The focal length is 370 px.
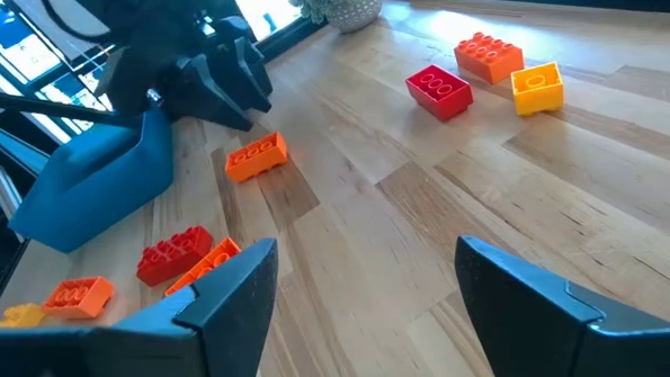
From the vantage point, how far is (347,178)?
1.062 ft

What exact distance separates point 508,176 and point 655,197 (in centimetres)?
7.8

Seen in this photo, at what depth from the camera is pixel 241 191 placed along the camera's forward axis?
0.384 meters

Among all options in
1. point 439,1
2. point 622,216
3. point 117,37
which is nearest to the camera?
point 622,216

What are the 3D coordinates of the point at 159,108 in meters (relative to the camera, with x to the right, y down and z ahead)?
(-0.304, -0.138, 0.628)

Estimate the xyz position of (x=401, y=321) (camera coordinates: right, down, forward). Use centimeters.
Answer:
(3.8, 7.6, 20.9)

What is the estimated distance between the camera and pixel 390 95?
1.294 feet

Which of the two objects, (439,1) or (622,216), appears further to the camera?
(439,1)

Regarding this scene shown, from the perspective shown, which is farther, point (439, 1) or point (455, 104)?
point (439, 1)

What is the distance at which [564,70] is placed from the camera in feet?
0.988

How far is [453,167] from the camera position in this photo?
0.278m

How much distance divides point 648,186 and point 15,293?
63.3 centimetres

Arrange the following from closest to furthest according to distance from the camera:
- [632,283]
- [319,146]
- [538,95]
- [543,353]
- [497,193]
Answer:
[543,353]
[632,283]
[497,193]
[538,95]
[319,146]

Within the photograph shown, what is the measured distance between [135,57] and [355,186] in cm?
20.5

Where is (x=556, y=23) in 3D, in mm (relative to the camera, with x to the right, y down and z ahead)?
(218, -163, 355)

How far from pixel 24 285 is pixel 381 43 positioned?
0.556 metres

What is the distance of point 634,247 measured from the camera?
0.603ft

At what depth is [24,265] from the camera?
0.492 meters

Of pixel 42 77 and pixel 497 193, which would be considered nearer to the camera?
pixel 497 193

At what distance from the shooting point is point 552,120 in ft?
0.879

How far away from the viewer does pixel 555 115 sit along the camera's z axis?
270 millimetres

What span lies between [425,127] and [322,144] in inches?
4.28

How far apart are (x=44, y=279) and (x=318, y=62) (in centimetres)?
46.0
